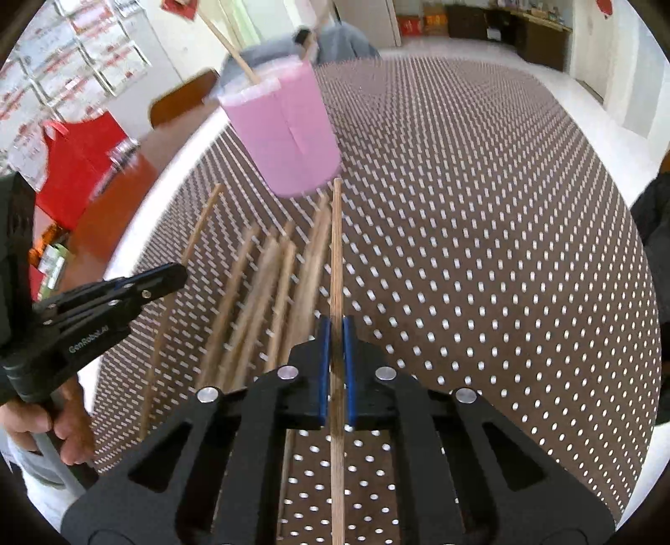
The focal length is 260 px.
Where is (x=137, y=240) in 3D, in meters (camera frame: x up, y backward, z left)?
(0.032, -0.295, 0.280)

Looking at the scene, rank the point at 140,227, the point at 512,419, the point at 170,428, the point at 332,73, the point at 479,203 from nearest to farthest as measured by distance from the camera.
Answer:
the point at 170,428, the point at 512,419, the point at 479,203, the point at 140,227, the point at 332,73

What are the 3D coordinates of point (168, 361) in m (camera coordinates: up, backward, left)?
(-0.087, -0.183, 0.144)

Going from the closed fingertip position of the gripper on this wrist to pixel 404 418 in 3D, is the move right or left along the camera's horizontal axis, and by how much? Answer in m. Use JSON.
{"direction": "right", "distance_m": 0.018}

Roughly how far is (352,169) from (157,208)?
29.3cm

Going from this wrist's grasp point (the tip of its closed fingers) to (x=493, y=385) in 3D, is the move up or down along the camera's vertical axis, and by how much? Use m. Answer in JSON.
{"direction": "down", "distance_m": 0.037}

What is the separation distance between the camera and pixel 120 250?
30.1cm

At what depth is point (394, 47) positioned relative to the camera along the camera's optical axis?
2.40 m

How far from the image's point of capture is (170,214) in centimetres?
29.8

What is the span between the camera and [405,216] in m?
0.20

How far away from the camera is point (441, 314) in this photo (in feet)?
0.51

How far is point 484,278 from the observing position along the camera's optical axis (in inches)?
6.18

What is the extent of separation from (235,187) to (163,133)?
55.7 centimetres

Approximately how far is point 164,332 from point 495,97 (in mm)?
504

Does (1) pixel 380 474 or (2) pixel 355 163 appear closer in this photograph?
(1) pixel 380 474

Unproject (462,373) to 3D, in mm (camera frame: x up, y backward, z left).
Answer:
(-66, -131, -77)

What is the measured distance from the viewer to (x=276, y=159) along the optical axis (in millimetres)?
201

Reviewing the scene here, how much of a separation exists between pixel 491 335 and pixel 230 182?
305 mm

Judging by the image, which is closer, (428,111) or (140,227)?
(428,111)

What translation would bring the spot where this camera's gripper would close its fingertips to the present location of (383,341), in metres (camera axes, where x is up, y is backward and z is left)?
(-0.013, -0.026, -0.030)

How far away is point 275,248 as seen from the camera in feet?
0.70

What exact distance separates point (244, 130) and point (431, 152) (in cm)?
17.6

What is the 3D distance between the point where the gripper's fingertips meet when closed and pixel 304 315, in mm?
52

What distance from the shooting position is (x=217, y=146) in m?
0.36

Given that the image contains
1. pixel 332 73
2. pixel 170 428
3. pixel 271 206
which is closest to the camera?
pixel 170 428

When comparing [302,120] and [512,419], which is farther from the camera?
[302,120]

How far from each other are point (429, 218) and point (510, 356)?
0.12 metres
